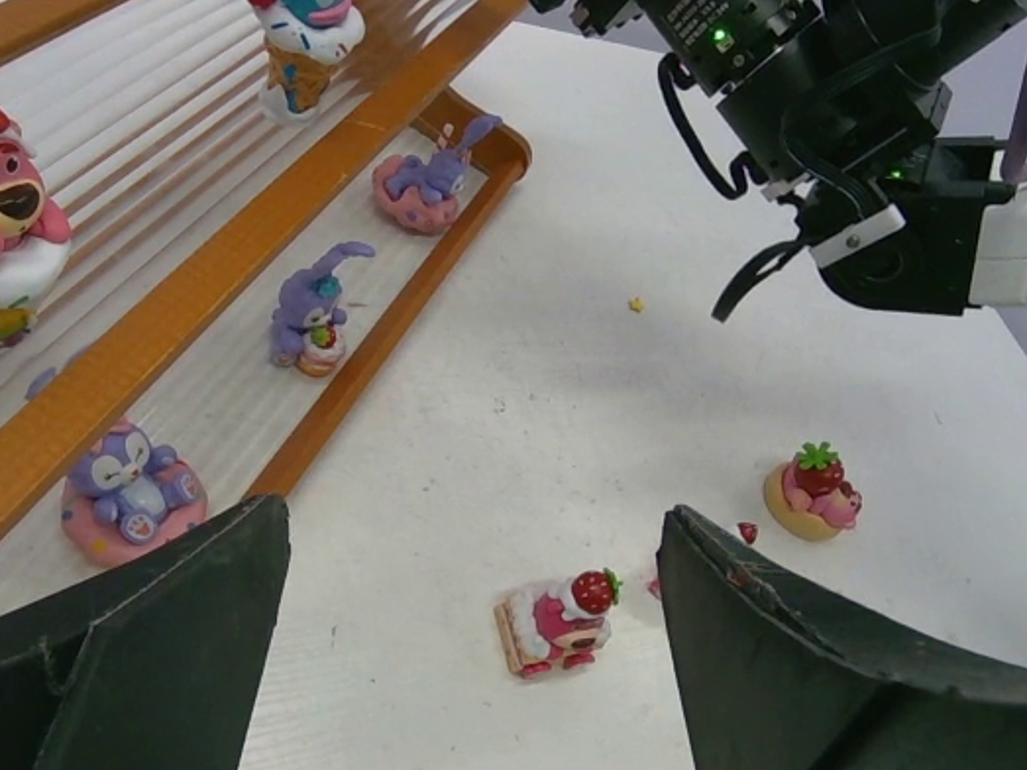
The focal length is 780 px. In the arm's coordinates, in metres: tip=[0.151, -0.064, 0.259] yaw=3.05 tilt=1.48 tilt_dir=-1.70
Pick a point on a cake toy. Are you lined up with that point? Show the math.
Cake toy: pixel (811, 499)
Where the gripper would land if lowered straight down: (275, 755)
Gap right in the image: about 0.321 m
Gap up in the image: about 0.182 m
Image right, in the arm's axes = (cos(yaw), sin(yaw)) = (cos(3.05), sin(3.05)) = (-0.996, 0.091)
Image up, in the arm's axes = (-sin(yaw), cos(yaw)) = (-0.091, -0.996)
Move = gap right * image right + gap up * image up = 0.321 * (-0.996, 0.091) + 0.182 * (-0.091, -0.996) = (-0.336, -0.152) m
New position = tip + move = (0.151, -0.064) + (-0.336, -0.152) = (-0.185, -0.216) m
Length of the move = sqrt((-0.336)^2 + (-0.152)^2) = 0.369 m
Lined up (within 0.02 m)? 0.369 >= 0.02, so no
